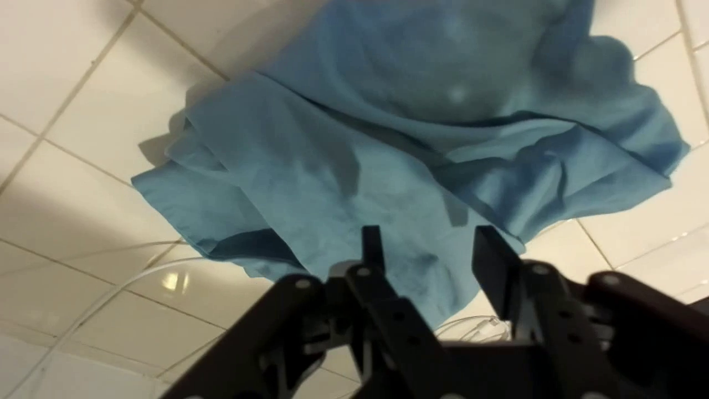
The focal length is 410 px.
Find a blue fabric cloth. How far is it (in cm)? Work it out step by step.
Location: (441, 117)
Opposite edges: (220, 259), (596, 37)
Size in pixels = sqrt((596 - 220)^2 + (259 - 37)^2) = 437 px
Actual size ≈ 28.4 cm
Depth = focal length * actual size / size in pixels = 410 * 28.4 / 437 = 26.6 cm
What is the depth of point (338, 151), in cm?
24.2
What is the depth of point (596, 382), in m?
0.074
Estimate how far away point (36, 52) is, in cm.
22.3
